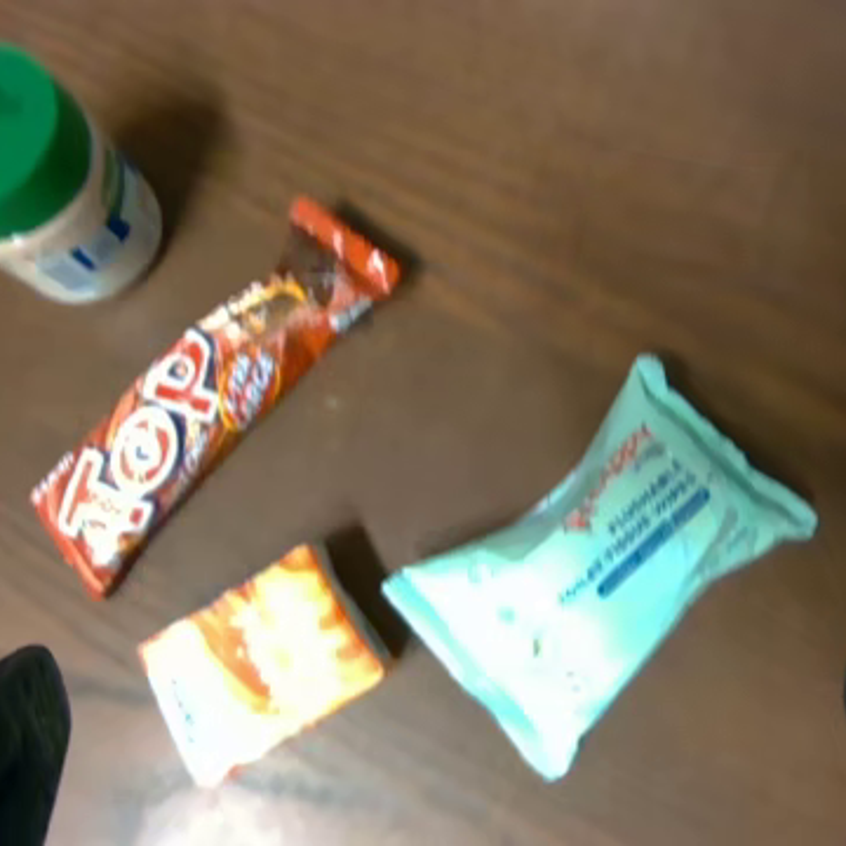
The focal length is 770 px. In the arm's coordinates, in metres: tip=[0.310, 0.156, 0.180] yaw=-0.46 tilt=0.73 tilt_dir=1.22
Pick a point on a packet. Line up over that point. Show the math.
Packet: at (551, 602)
Going straight down, the gripper lands at: (492, 673)
Gap right in the image ≈ 0.019 m
Gap up in the image ≈ 0.022 m
Image right, in the arm's axes = (cos(yaw), sin(yaw)) = (cos(-0.46), sin(-0.46)) = (0.896, -0.444)
Image up, in the arm's axes = (-sin(yaw), cos(yaw)) = (0.444, 0.896)
Move = gap right * image right + gap up * image up = 0.019 * (0.896, -0.444) + 0.022 * (0.444, 0.896) = (0.027, 0.011) m
Goal = tip + move = (0.310, 0.156) + (0.027, 0.011) = (0.337, 0.167) m
Distance to move = sqrt(0.027^2 + 0.011^2) = 0.029 m
Lined up to begin with (within 0.02 m)? 0.029 >= 0.02, so no
